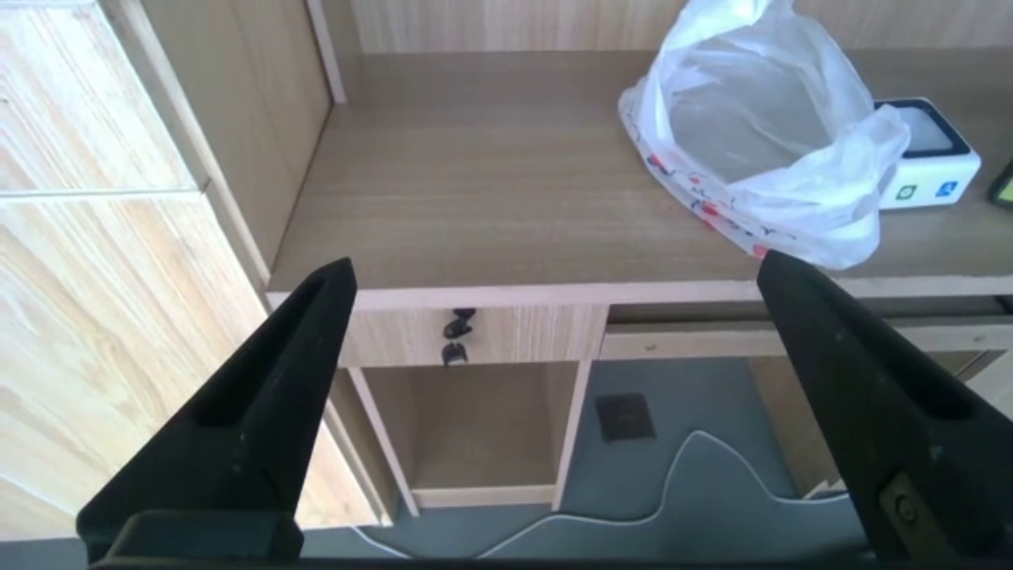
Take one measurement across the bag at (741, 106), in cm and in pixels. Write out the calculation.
Actual size ≈ 26.9 cm
Endpoints: (662, 44), (877, 213)
Size in pixels = sqrt((877 - 662)^2 + (213 - 44)^2) = 273 px
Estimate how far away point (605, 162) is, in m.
0.583
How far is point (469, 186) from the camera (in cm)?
55.5
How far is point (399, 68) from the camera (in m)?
0.707
